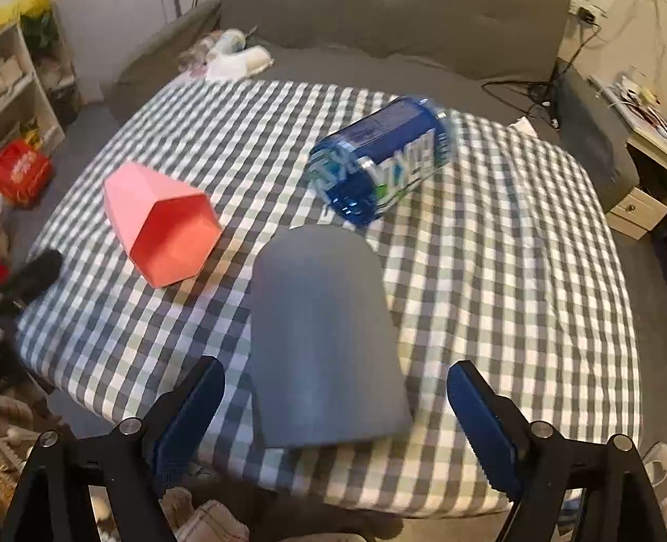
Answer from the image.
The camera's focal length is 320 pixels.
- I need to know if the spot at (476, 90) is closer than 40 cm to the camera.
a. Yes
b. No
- b
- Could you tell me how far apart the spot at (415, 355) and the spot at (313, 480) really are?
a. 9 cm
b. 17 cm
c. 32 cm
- a
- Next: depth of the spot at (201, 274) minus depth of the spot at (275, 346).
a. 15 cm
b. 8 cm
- b
